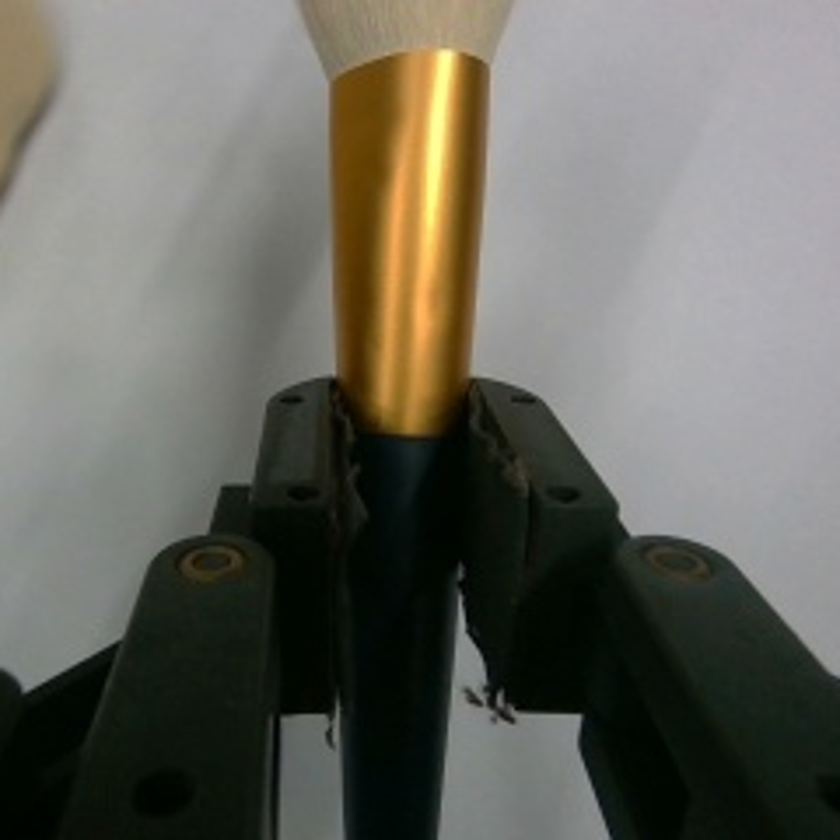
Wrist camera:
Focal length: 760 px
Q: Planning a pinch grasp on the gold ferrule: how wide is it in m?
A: 0.016 m
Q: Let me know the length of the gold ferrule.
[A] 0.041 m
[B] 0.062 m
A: A
